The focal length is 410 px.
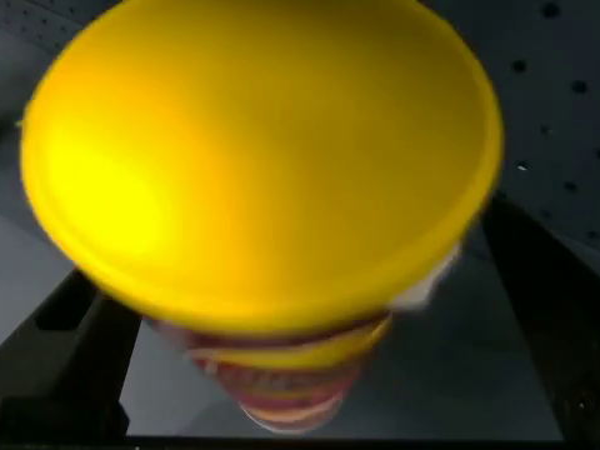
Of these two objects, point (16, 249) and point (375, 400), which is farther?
point (16, 249)

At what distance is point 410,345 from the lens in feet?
0.838

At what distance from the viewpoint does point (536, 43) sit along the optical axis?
0.183 m

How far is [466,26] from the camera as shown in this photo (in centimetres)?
19.1

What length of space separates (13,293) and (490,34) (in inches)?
12.41

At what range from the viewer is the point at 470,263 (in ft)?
0.944

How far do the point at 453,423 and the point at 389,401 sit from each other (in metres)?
0.036

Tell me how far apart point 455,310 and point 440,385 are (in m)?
0.050

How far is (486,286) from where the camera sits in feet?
0.917

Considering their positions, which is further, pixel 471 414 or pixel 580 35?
pixel 471 414

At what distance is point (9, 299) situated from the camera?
0.265m

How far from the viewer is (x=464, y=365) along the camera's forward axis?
0.250m

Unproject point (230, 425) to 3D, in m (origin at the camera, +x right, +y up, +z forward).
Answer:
(-0.039, -0.111, 0.226)

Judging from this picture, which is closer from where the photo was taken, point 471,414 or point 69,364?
point 69,364

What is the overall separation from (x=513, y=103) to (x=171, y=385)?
23.8cm

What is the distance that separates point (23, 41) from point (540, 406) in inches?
21.82

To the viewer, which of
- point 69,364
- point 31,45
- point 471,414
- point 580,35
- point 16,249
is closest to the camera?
point 69,364

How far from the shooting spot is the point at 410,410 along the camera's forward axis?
23.5cm

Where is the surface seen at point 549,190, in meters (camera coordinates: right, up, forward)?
(0.135, 0.019, 0.229)

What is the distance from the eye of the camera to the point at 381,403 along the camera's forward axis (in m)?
0.236

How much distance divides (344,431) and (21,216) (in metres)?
0.271

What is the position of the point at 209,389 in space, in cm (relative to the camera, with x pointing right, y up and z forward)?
(-5.3, -9.5, 23.7)

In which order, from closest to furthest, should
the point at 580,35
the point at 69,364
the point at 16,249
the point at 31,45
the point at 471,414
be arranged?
the point at 69,364 → the point at 580,35 → the point at 471,414 → the point at 16,249 → the point at 31,45
